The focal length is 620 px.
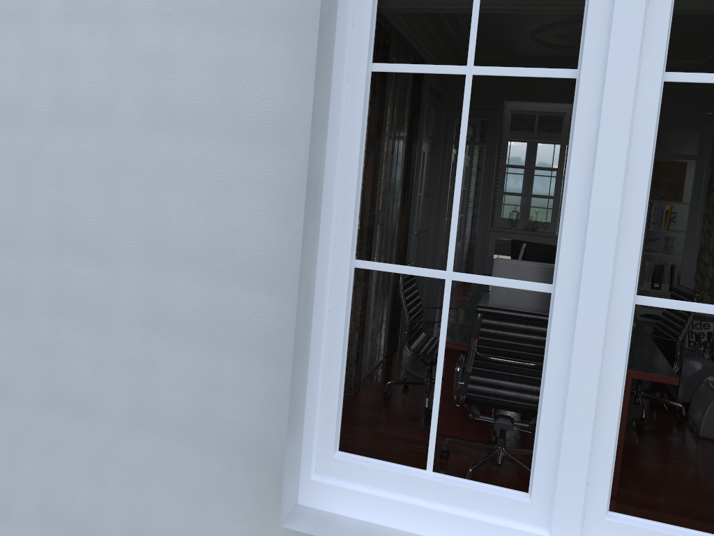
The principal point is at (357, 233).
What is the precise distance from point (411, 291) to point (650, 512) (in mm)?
2100

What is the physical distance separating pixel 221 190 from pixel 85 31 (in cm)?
74

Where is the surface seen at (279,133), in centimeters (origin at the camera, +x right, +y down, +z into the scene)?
(-24, -31, 190)

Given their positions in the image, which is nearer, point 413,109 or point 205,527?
point 205,527

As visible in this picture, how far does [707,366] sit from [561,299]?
4.09 metres

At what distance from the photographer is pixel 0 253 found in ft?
7.39

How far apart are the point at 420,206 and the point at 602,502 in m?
5.12

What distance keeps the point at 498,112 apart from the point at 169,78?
5537mm

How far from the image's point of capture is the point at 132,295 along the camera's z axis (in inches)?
82.5

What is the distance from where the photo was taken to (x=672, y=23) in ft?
15.2

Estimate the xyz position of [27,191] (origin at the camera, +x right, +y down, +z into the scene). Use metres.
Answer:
(-1.17, -0.15, 2.20)

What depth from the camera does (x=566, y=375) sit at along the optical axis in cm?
158

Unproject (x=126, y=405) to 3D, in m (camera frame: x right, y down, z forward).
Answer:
(-0.80, 0.59, 2.13)

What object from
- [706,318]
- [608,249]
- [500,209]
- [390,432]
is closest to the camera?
[608,249]

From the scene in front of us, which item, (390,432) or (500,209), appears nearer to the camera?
(390,432)

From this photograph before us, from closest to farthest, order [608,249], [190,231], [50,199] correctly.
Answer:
[608,249] → [190,231] → [50,199]

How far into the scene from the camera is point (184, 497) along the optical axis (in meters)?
2.08

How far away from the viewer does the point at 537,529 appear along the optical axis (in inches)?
63.7

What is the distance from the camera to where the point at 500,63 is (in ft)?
21.7

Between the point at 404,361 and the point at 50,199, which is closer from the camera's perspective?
the point at 50,199

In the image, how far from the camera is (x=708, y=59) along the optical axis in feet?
18.3

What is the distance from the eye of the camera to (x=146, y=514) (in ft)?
7.00

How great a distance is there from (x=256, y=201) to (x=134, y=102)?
549 mm
